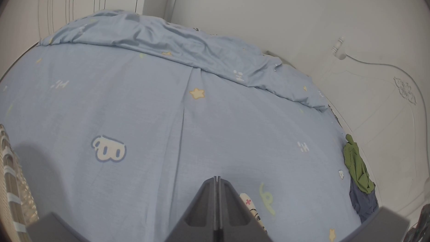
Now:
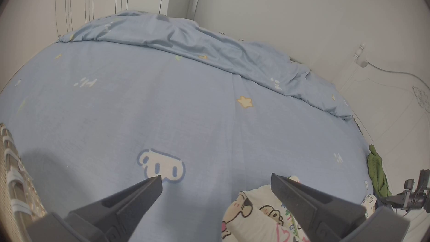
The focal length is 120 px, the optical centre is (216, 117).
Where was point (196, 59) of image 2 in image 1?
[158, 55]
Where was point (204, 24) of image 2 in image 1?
[182, 20]
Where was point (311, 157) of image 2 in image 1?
[265, 145]
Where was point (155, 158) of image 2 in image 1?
[104, 142]
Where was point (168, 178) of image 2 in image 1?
[112, 158]
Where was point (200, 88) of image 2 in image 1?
[154, 83]
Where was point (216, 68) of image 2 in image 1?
[177, 63]
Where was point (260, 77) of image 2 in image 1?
[221, 69]
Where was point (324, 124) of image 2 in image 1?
[290, 114]
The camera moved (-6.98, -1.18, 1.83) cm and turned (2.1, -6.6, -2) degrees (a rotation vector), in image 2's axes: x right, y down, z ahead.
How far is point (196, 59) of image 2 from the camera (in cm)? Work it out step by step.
Match in image 1: (158, 55)
Lens distortion: too large to triangulate
Estimated depth ≈ 31.1 cm
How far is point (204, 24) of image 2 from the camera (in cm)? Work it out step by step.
Match in image 1: (182, 20)
Lens distortion: too large to triangulate
Estimated depth ≈ 103.9 cm
